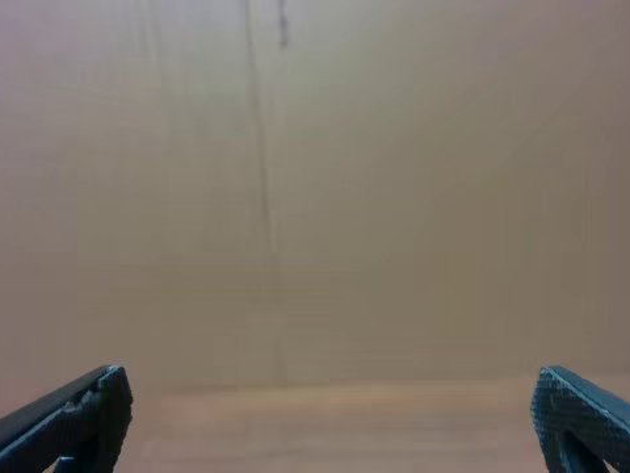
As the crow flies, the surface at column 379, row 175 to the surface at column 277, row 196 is 0.158 m.
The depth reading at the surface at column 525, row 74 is 0.594 m.
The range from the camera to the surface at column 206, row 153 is 0.646 m.
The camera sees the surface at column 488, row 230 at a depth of 0.645 m.
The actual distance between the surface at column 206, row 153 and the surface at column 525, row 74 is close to 0.478 m.
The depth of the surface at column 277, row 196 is 0.654 m.
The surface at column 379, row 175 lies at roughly 0.638 m from the camera.
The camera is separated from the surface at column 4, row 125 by 0.655 m.
